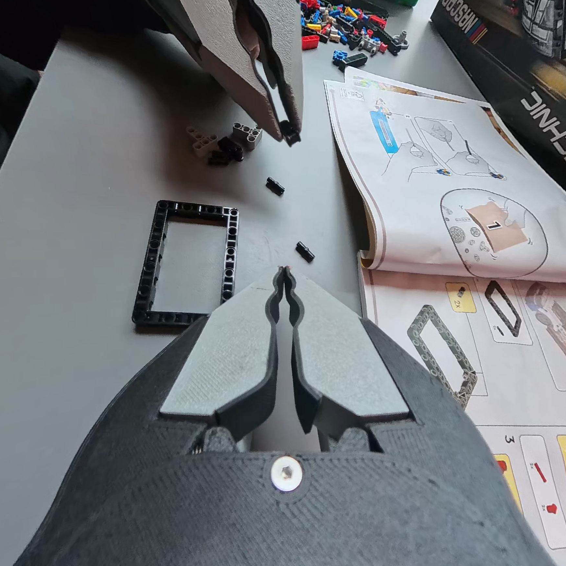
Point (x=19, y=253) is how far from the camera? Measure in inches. about 6.4 in
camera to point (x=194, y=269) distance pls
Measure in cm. about 17.6 cm
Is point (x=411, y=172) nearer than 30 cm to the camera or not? yes
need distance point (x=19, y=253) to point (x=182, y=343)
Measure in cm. about 15.4 cm
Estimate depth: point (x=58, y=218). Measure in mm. about 175 mm
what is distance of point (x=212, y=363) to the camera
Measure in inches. about 3.0 in
